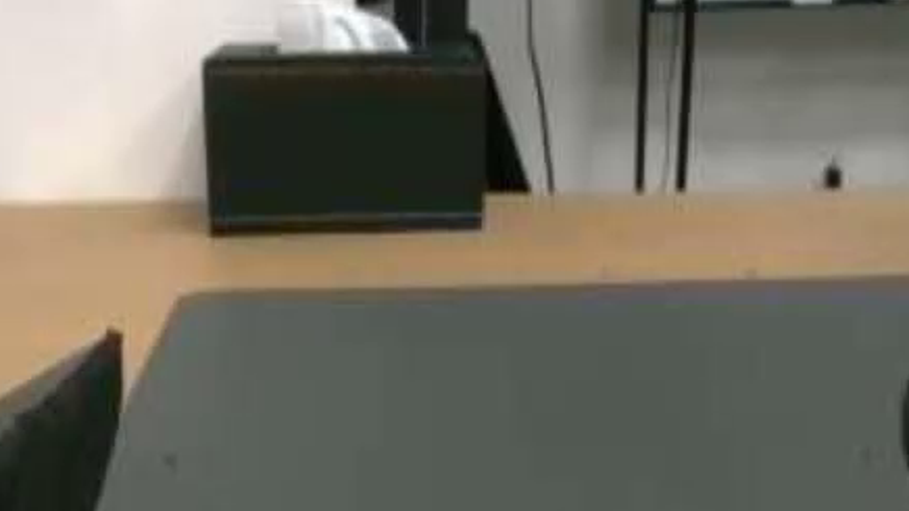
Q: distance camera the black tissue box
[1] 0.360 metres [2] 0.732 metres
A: 2
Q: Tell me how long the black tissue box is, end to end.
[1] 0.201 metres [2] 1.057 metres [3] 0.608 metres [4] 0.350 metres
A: 1
